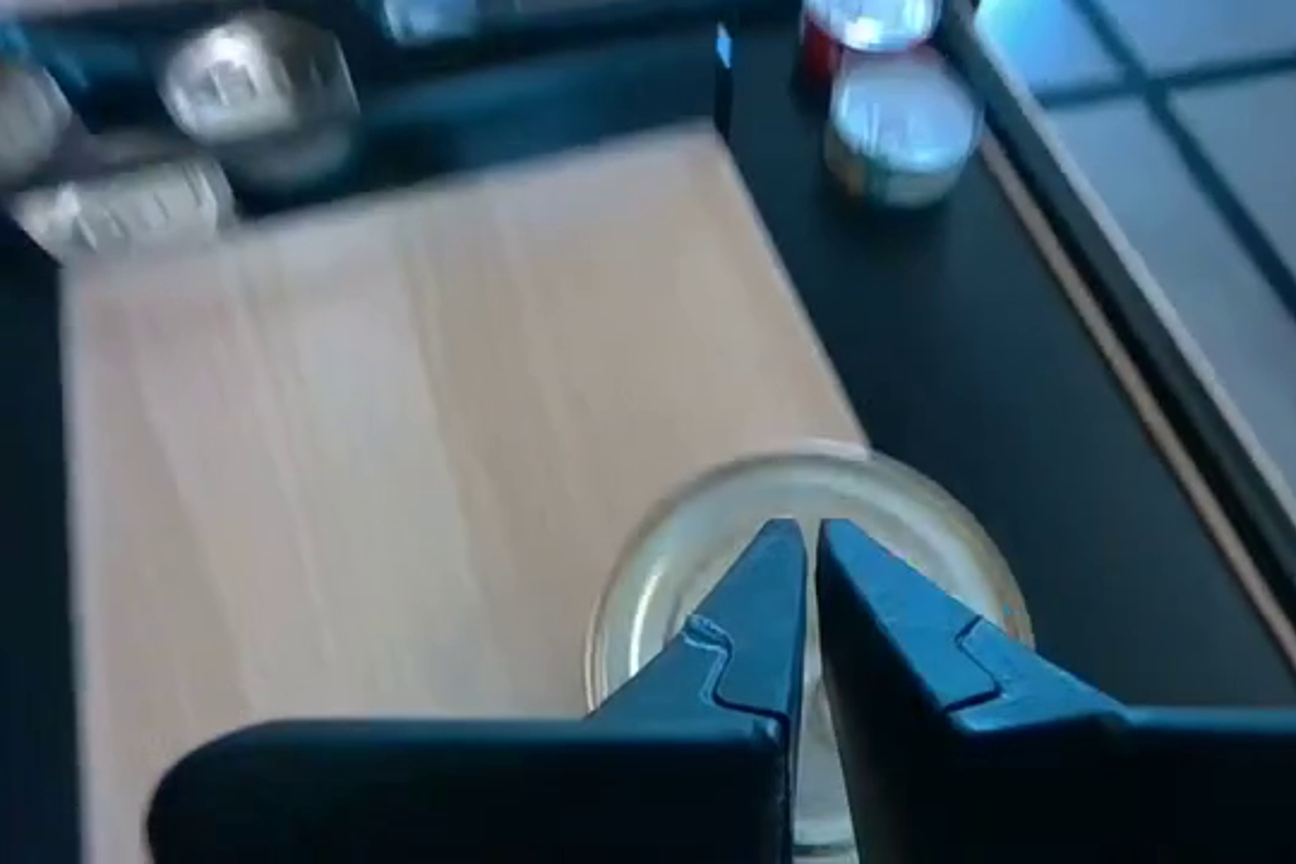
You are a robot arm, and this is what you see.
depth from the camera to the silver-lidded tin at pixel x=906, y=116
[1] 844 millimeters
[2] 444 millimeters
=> [2] 444 millimeters
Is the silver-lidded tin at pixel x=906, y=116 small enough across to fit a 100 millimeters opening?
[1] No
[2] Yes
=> [2] Yes
